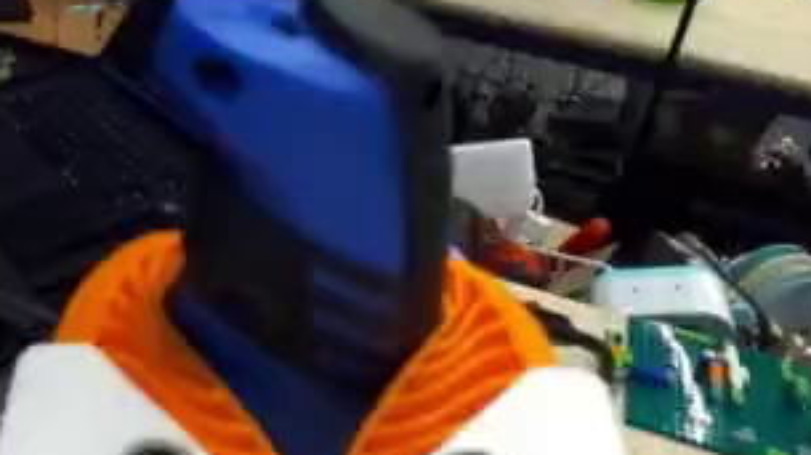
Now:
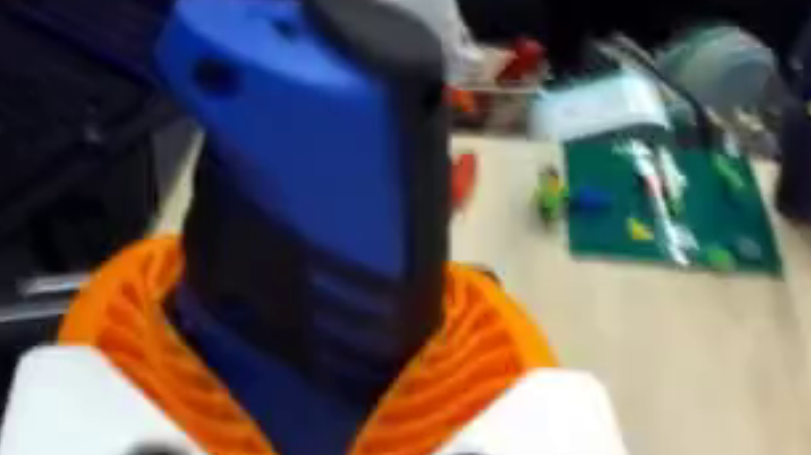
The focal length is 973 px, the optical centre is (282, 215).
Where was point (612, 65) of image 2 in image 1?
[678, 259]
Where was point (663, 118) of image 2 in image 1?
[727, 314]
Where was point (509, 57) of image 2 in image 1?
[573, 231]
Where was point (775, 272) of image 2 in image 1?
out of view
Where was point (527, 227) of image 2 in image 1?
hidden
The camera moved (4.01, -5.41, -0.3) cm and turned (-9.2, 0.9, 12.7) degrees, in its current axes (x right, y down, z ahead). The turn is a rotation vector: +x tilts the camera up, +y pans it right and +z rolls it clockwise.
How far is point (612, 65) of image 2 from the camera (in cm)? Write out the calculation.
In image 1: (678, 259)
Lens distortion: small
Corrected for the turn = (678, 259) rotated by (9.2, -0.9, -12.7) degrees = (648, 16)
Disparity in y = 16 − 65 = -49 px
Pixels from centre = 16 − 215 = -199 px
Depth = (focal length × move down − pixels from centre × move ahead) / disparity = (973 × (-5.41) − (-199) × (-0.3)) / (-49) = (-5263.93 − 59.7) / (-49) = -5323.63 / (-49) = 108.6 cm
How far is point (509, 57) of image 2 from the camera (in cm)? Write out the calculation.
In image 1: (573, 231)
Lens distortion: small
Corrected for the turn = (573, 231) rotated by (9.2, -0.9, -12.7) degrees = (540, 12)
Disparity in y = 12 − 57 = -45 px
Pixels from centre = 12 − 215 = -203 px
Depth = (focal length × move down − pixels from centre × move ahead) / disparity = (973 × (-5.41) − (-203) × (-0.3)) / (-45) = (-5263.93 − 60.9) / (-45) = -5324.83 / (-45) = 118.3 cm
